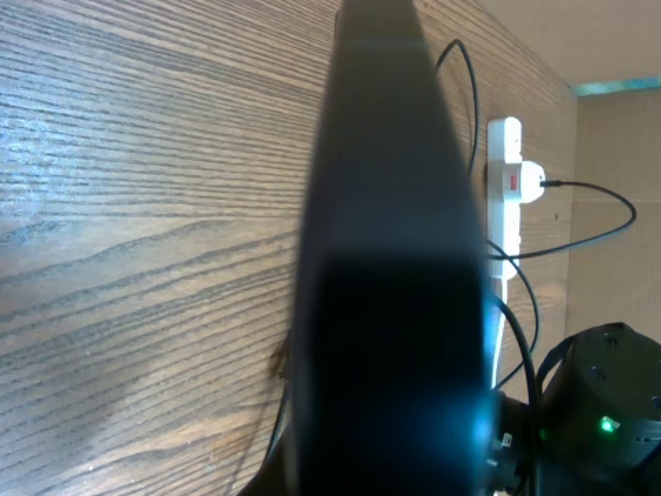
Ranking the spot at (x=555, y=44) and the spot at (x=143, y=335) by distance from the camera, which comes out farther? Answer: The spot at (x=555, y=44)
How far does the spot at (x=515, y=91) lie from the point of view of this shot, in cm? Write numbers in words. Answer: Sixty-two centimetres
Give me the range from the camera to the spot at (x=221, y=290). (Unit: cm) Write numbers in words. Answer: Twenty-eight centimetres
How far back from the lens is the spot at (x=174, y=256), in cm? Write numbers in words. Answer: Twenty-five centimetres
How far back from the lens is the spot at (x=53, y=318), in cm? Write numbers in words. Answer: Twenty-one centimetres
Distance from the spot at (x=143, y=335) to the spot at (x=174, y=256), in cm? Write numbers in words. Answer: Four centimetres
